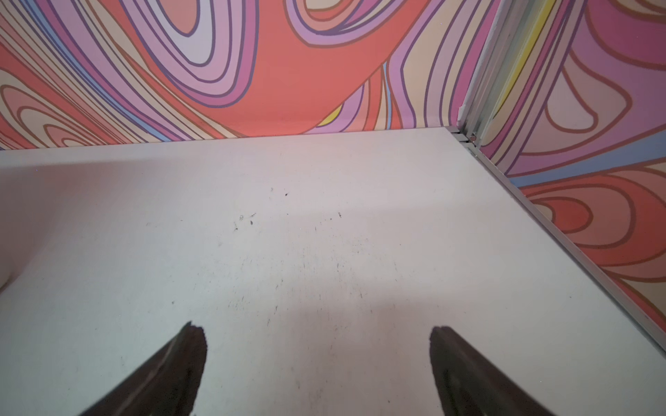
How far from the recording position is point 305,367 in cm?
15.8

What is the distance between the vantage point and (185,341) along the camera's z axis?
8.3 centimetres

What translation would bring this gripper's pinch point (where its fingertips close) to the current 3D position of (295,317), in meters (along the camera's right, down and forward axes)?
(-0.021, 0.029, 0.086)

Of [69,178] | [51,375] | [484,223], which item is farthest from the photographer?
[69,178]

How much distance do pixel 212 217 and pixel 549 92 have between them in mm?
446

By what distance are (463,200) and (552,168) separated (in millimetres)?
142

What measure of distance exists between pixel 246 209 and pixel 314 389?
0.178 metres

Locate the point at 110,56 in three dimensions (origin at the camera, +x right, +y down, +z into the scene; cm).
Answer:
(-31.7, -21.2, 35.0)

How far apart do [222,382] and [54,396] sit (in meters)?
0.105

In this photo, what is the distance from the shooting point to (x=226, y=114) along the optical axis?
0.409 m

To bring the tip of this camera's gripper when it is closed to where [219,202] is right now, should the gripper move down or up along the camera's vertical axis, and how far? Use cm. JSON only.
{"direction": "up", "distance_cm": 5.6}

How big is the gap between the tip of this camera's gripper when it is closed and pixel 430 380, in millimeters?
106

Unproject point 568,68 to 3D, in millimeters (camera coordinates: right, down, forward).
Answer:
(296, -155, 279)

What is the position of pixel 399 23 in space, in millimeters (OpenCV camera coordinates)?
(115, -253, 344)

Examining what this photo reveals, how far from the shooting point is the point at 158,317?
0.179m

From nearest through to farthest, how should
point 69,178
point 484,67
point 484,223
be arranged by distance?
point 484,223 < point 69,178 < point 484,67

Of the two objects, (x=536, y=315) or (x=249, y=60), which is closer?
(x=536, y=315)

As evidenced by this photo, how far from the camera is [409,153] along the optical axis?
1.131ft

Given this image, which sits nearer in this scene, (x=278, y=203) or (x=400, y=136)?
(x=278, y=203)

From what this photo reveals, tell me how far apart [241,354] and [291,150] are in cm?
26.3

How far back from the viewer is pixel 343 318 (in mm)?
179

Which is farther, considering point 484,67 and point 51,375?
point 484,67

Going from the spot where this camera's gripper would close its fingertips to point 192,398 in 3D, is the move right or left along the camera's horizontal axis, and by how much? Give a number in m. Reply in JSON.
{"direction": "left", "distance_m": 0.048}

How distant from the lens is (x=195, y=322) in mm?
177

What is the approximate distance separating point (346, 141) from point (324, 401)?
1.027 feet

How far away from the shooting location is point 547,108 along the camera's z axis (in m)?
0.307

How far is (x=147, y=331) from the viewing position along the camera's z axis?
17.2cm
